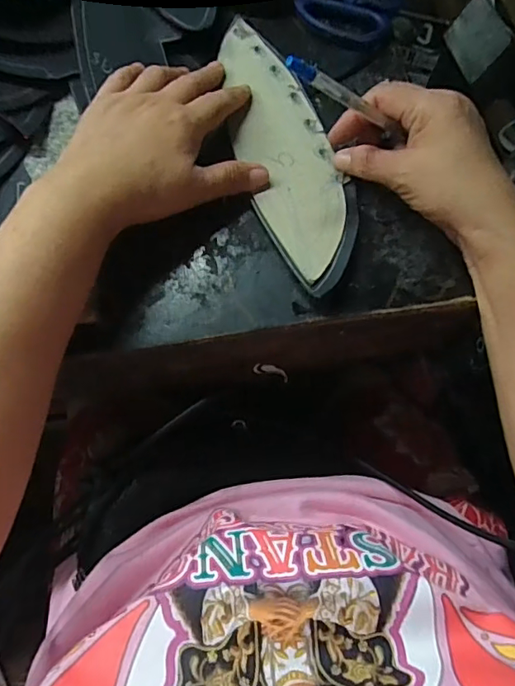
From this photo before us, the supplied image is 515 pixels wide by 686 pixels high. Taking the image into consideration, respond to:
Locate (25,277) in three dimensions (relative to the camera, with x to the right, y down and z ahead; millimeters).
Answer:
(-112, -32, 244)

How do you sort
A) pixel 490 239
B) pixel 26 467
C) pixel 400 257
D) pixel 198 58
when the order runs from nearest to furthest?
pixel 26 467, pixel 490 239, pixel 400 257, pixel 198 58

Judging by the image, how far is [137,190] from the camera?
0.931 ft

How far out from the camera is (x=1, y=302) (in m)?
0.238

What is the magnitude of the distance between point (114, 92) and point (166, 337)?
162 mm

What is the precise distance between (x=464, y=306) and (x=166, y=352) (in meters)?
0.192

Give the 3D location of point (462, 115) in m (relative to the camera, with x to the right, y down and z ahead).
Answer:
(0.119, -0.133, 0.293)

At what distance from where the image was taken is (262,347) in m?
0.330

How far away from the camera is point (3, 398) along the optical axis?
233mm

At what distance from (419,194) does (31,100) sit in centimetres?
25.5

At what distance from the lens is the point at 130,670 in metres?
0.218

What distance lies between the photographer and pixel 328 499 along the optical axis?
1.106ft

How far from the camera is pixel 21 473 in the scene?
0.825ft

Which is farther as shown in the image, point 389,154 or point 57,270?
point 389,154

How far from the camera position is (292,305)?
0.310m

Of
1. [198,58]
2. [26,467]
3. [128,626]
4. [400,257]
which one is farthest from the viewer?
[198,58]

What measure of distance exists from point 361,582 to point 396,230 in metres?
0.217

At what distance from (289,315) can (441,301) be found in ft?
0.323

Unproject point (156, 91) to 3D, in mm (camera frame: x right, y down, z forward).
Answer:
(-64, -160, 320)

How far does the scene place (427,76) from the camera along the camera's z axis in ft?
4.027

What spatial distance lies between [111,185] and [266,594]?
8.95 inches

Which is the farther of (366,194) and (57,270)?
(366,194)

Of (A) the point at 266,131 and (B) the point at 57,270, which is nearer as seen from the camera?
(B) the point at 57,270
